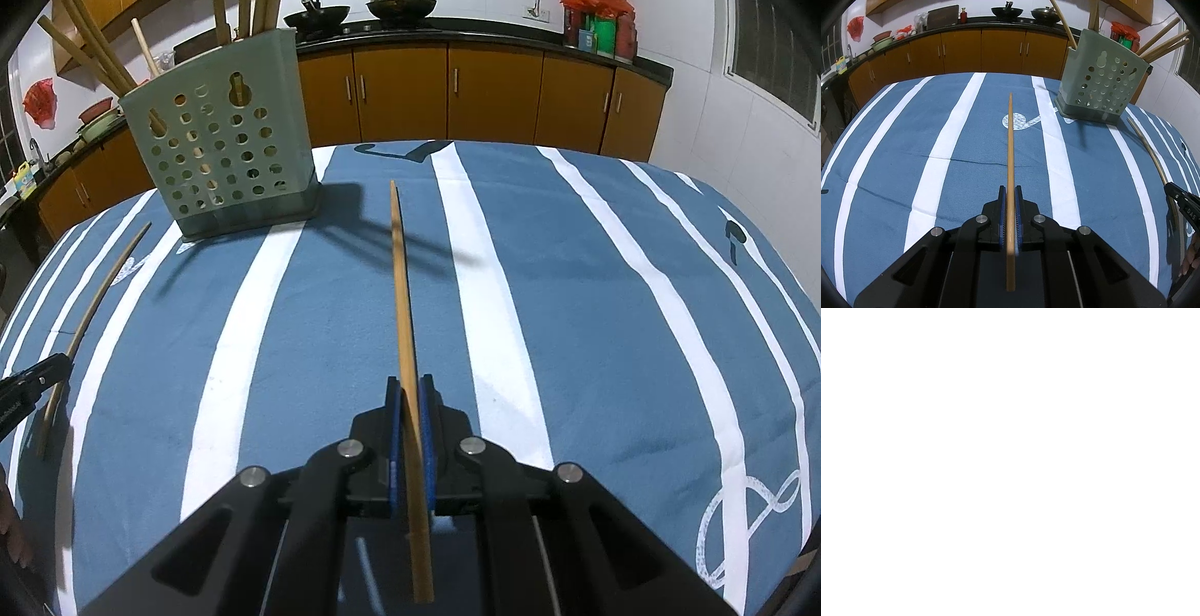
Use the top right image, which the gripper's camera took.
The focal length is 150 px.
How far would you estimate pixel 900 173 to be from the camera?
130 millimetres

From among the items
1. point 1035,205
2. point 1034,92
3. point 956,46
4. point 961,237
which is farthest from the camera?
point 956,46

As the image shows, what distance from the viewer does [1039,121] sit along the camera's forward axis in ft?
0.67

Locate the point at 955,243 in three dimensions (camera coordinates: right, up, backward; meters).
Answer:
(-0.029, -0.047, -0.063)

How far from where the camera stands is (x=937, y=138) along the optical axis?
0.17m

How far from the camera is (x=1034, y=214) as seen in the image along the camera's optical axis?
8.4 centimetres

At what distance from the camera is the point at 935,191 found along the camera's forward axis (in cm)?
12.5

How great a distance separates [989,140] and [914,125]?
0.395 feet

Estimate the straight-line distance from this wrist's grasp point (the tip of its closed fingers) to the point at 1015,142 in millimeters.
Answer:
65

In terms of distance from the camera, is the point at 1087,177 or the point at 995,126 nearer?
the point at 1087,177

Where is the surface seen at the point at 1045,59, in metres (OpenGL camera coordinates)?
(0.322, 0.871, -1.115)

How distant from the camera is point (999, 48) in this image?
3.425ft

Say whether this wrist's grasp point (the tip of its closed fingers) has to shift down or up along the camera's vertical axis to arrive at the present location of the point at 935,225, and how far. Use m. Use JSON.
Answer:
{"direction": "down", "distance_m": 0.028}

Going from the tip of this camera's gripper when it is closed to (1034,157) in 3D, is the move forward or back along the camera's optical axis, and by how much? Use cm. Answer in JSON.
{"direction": "forward", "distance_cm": 3.2}

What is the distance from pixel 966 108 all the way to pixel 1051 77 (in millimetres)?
1340

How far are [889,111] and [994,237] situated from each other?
0.956 feet

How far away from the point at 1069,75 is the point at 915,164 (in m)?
0.24

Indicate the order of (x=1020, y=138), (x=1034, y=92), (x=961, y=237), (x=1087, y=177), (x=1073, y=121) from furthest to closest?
1. (x=1034, y=92)
2. (x=1073, y=121)
3. (x=1020, y=138)
4. (x=1087, y=177)
5. (x=961, y=237)

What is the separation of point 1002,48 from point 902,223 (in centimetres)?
137.9

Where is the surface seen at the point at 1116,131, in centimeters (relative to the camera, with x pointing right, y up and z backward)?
(19.8, 4.1, -21.6)

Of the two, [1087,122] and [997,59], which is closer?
[1087,122]

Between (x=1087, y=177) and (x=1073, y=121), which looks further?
(x=1073, y=121)

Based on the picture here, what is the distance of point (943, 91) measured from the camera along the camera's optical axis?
0.24 meters

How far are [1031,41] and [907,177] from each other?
1355mm

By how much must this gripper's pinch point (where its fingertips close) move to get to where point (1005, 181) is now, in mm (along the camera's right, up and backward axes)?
(-4, 7, -9)

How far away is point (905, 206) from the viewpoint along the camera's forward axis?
110mm

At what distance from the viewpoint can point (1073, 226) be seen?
11.4cm
